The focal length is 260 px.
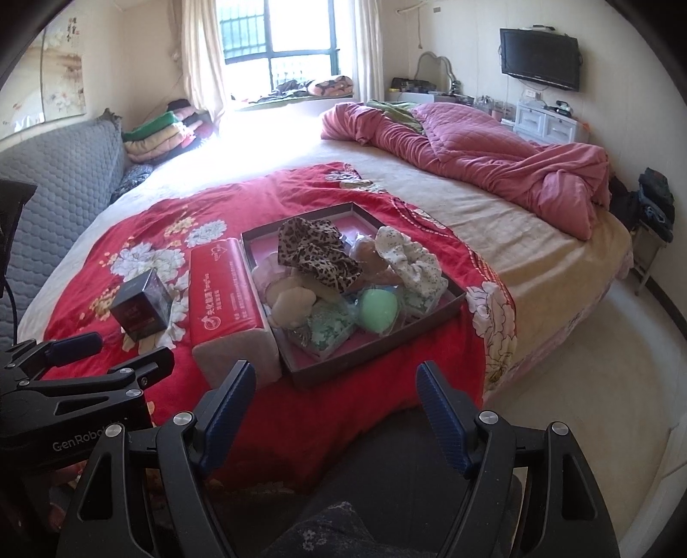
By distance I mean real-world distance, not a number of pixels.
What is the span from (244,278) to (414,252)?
199mm

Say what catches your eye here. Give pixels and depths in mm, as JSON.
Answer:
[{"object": "small black box", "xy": [142, 309], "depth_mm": 305}, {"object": "leopard-print cloth", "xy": [316, 253], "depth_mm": 278}, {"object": "shallow dark tray", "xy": [447, 310], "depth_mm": 294}, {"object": "large bed", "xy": [537, 241], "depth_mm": 439}, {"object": "red tissue pack", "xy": [228, 292], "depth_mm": 250}, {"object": "green egg-shaped sponge", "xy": [378, 316], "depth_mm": 265}]

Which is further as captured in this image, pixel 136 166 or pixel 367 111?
pixel 136 166

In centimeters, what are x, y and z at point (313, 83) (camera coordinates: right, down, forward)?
(-29.3, -248.5, 238.7)

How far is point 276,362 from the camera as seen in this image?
254 mm

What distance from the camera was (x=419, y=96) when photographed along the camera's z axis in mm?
2150

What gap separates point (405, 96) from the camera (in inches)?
93.15

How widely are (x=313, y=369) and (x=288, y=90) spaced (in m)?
3.62

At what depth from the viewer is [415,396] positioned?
25.3 cm

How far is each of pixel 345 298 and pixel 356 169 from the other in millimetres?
615

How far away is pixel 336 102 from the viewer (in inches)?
100.47

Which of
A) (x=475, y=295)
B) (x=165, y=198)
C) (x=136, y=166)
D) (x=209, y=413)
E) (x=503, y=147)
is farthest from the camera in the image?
(x=136, y=166)

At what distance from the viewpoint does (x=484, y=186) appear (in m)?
0.61

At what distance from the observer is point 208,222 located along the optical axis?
57.3 centimetres

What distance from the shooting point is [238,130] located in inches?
90.71

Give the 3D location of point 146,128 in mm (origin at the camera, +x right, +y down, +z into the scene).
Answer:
(-1422, -1220, 1279)

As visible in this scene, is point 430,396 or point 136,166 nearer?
point 430,396

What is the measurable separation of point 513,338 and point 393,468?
0.26 m
